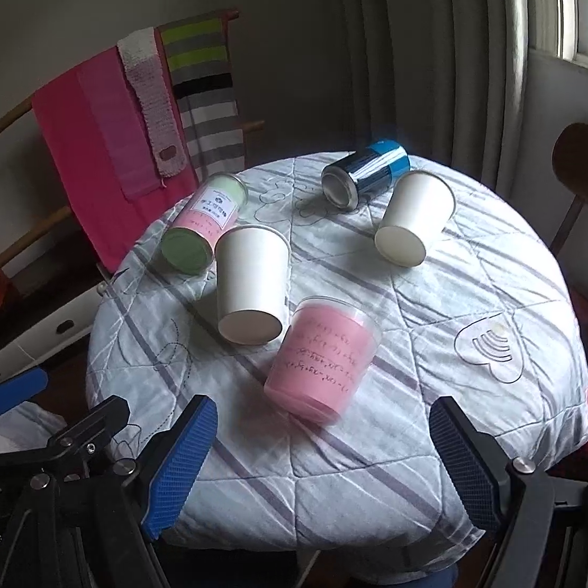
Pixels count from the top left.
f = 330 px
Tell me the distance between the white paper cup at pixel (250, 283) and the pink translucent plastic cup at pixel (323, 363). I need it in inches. 3.8 inches
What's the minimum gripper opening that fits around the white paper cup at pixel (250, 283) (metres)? 0.060 metres
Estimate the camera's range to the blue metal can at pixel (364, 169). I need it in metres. 0.356 metres
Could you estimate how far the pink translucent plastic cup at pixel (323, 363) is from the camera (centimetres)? 19.1 centimetres
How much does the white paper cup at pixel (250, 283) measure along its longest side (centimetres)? 10.3 centimetres
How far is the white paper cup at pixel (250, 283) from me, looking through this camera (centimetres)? 24.7 centimetres
